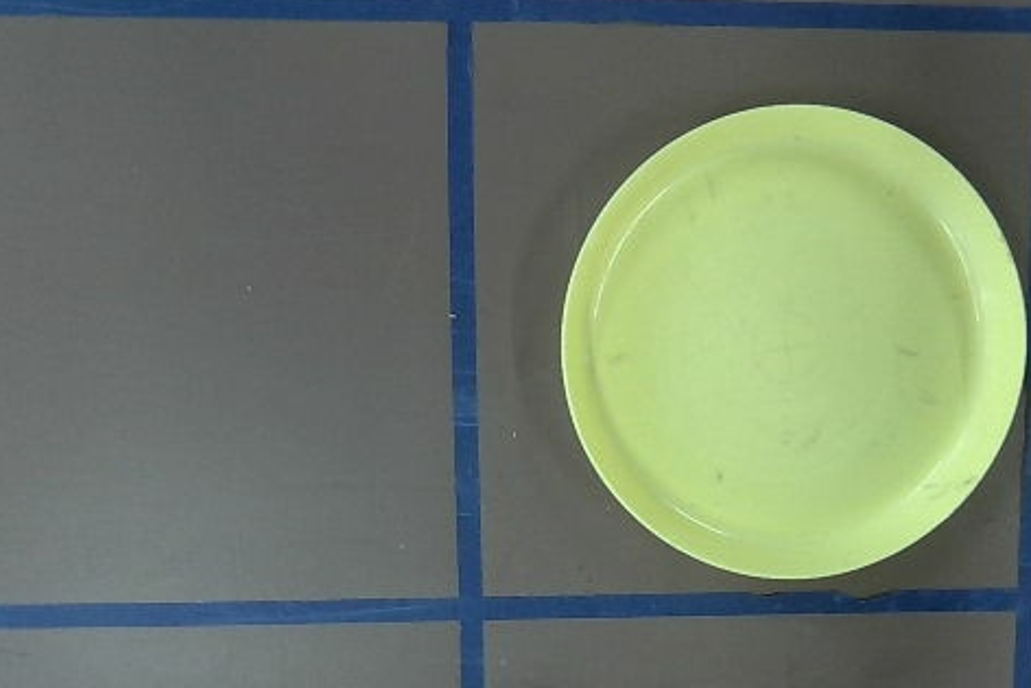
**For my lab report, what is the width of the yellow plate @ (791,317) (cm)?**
18.7 centimetres.

